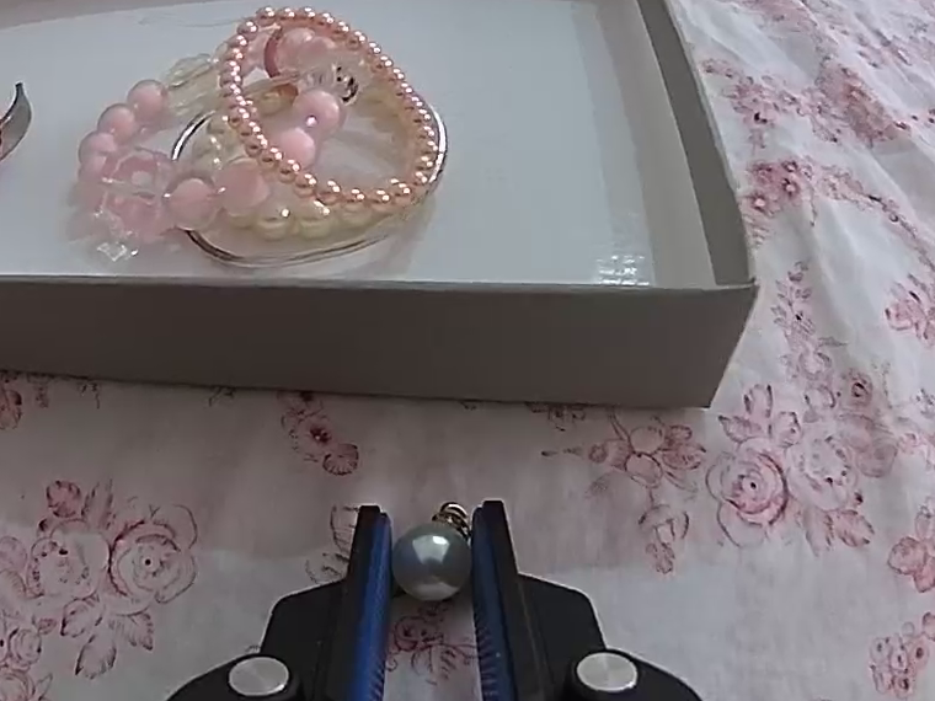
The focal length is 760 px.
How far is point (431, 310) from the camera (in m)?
0.12
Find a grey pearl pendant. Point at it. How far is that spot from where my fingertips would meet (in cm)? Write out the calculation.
Where the fingertips would meet: at (438, 548), depth ≈ 12.9 cm
Grey pearl pendant: at (429, 558), depth ≈ 11.6 cm
Ahead = object depth − fingertip depth = 11.6 − 12.9 = -1.3 cm
Right of the fingertips ≈ -0.1 cm
Down from the fingertips ≈ -0.2 cm
Distance = √(ahead² + right² + down²) = √((-1.3)² + (-0.1)² + (-0.2)²) = 1.3 cm
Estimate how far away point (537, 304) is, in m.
0.12
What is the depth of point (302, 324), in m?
0.13
